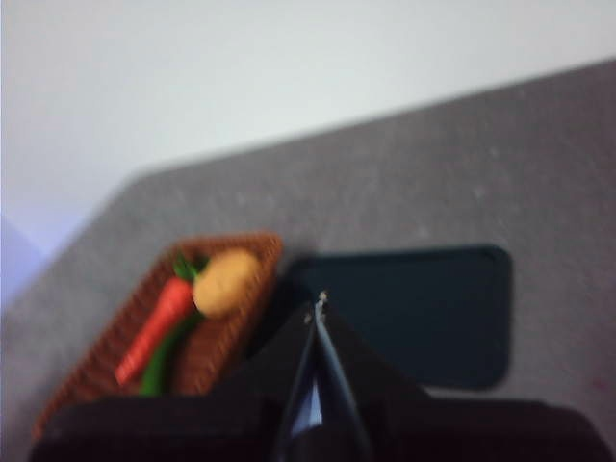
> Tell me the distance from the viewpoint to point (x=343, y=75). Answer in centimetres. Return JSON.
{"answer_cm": 74.0}
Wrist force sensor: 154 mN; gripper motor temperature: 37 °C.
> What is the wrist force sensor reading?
The wrist force sensor reads 154 mN.
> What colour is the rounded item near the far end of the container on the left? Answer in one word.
Yellow
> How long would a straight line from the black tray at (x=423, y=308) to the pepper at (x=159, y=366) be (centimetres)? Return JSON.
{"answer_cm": 28.6}
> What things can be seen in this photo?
There is a brown basket holding a red item, green items and a yellow item, along with a dark tray, a grey surface and part of the gripper.
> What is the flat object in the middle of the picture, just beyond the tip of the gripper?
A dark rectangular tray
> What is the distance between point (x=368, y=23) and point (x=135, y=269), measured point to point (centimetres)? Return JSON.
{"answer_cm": 54.4}
